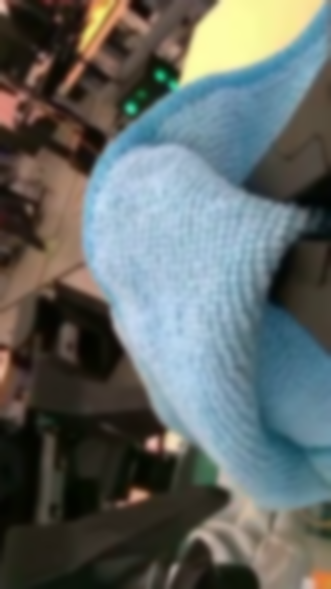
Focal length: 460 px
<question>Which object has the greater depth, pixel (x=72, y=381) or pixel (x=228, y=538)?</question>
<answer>pixel (x=228, y=538)</answer>
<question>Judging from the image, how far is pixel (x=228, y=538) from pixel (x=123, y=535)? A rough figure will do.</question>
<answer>0.34 m</answer>
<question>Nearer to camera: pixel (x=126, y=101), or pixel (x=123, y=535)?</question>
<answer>pixel (x=123, y=535)</answer>
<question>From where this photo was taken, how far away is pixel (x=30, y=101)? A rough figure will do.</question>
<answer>4.36 m</answer>
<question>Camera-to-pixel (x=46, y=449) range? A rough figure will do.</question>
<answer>0.20 m</answer>
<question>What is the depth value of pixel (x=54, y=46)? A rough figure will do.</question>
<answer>4.18 m</answer>
